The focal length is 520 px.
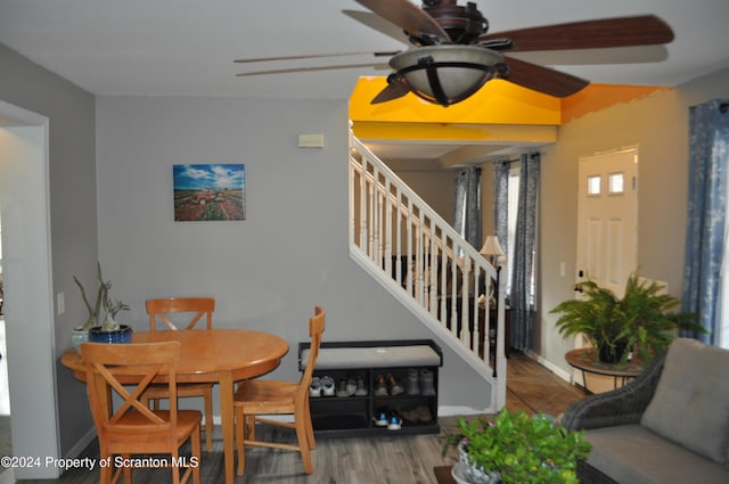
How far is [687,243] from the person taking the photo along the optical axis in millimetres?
3301

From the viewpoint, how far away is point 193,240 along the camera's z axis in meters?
3.96

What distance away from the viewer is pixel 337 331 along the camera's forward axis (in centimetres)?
409

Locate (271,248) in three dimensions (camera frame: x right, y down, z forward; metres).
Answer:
(-0.72, 0.05, 4.01)

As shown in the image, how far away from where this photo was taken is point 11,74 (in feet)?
9.05

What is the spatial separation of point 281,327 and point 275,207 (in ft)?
3.04

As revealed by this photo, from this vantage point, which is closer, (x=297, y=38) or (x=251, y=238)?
(x=297, y=38)

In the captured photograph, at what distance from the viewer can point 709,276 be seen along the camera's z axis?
3.12 meters

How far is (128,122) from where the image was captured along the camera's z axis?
3879 mm

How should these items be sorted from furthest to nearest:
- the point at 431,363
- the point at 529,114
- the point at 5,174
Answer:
the point at 529,114
the point at 431,363
the point at 5,174

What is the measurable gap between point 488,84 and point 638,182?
1733 millimetres

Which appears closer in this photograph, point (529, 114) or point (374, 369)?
point (374, 369)

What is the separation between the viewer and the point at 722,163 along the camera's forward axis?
122 inches

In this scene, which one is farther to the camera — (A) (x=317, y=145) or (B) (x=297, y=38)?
(A) (x=317, y=145)

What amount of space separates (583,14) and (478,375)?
111 inches

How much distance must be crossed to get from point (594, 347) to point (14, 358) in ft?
12.0

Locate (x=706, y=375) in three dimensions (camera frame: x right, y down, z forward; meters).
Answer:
(1.68, 0.65, 2.55)

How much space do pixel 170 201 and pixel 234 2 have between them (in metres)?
2.15

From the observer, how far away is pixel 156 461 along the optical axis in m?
3.13

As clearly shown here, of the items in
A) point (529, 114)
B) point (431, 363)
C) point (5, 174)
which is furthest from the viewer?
point (529, 114)

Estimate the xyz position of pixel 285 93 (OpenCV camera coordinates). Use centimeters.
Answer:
(-58, -109, 383)

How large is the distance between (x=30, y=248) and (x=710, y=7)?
3.70m

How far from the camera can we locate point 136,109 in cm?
388
